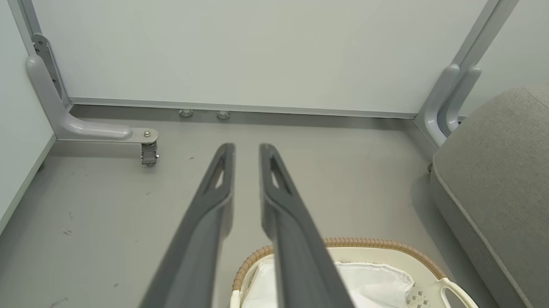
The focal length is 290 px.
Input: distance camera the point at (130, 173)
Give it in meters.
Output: 0.681 m
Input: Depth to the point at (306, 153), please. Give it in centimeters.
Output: 84.1 cm
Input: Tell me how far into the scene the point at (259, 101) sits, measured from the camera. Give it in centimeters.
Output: 80.9 cm
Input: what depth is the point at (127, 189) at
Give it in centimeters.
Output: 64.6 cm
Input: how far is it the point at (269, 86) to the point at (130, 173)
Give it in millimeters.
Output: 423 mm
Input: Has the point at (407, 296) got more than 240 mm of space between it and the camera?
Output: yes
